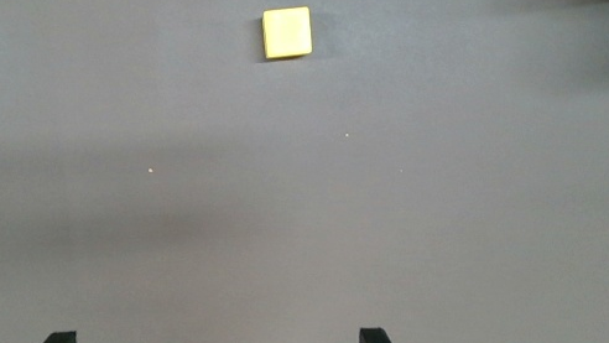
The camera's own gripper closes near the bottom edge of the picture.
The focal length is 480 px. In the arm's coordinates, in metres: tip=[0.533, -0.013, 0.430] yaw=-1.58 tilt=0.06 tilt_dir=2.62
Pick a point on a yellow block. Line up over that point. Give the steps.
Yellow block: pixel (287, 26)
Going straight down, the gripper lands at: (247, 155)
Gap right in the picture ≈ 0.048 m
Gap up in the picture ≈ 0.146 m
Picture right, in the arm's axes = (cos(yaw), sin(yaw)) = (cos(-1.58), sin(-1.58)) = (-0.009, -1.000)
Picture up, in the arm's axes = (-sin(yaw), cos(yaw)) = (1.000, -0.009)
Move = gap right × picture right + gap up × picture up = 0.048 × (-0.009, -1.000) + 0.146 × (1.000, -0.009) = (0.146, -0.049) m
New position = tip + move = (0.533, -0.013) + (0.146, -0.049) = (0.679, -0.062) m
Distance to move = √(0.146² + (-0.049)²) = 0.154 m
Lined up before moving (within 0.02 m)? 0.154 ≥ 0.02, so no
